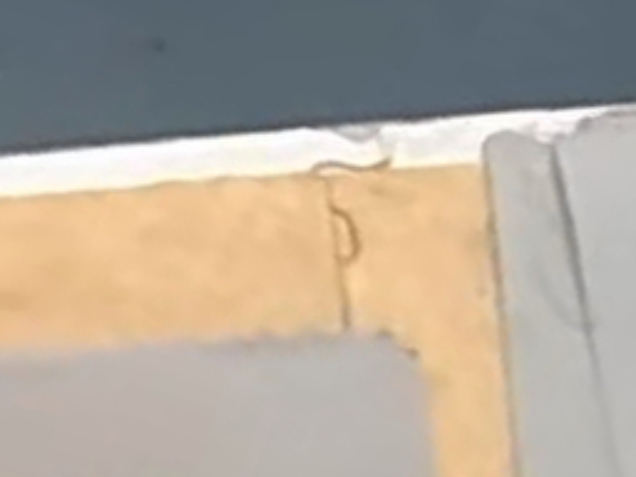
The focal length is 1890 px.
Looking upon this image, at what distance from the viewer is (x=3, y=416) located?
37.4cm

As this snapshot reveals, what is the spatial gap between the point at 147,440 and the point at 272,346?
3.2cm

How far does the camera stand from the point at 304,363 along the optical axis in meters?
0.383

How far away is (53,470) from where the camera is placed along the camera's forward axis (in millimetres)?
371

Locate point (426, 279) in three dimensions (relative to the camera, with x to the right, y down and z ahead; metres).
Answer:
(0.023, 0.009, 0.399)

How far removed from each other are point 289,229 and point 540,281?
5.3cm

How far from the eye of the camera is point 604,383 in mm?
392

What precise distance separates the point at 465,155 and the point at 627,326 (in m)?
0.050

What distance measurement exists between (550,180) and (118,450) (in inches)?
4.22

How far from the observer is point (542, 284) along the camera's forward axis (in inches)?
15.63

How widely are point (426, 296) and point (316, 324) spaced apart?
2.6cm

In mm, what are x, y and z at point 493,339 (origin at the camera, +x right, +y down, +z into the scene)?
(36, 21, 396)

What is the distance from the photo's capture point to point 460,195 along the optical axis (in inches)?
15.88

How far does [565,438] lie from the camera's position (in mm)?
387

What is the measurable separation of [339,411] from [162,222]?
0.054 m

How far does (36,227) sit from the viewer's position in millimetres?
391

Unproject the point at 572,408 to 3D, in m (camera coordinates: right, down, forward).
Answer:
(0.052, 0.035, 0.390)

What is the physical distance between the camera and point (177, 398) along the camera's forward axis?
0.378m
